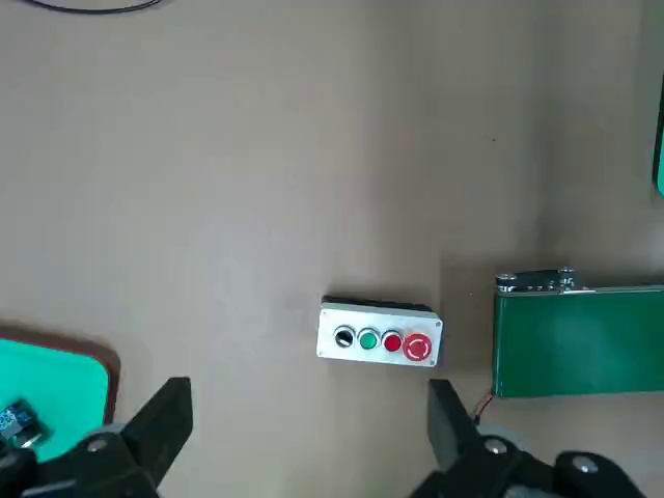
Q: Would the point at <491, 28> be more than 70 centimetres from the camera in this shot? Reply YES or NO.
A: NO
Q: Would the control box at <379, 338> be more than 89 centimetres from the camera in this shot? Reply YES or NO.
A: NO
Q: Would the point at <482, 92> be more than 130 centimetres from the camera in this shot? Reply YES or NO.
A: NO
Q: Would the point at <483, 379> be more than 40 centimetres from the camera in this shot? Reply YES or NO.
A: YES
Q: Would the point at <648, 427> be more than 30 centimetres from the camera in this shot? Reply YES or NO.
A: YES
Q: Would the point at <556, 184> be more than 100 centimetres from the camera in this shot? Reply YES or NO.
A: NO
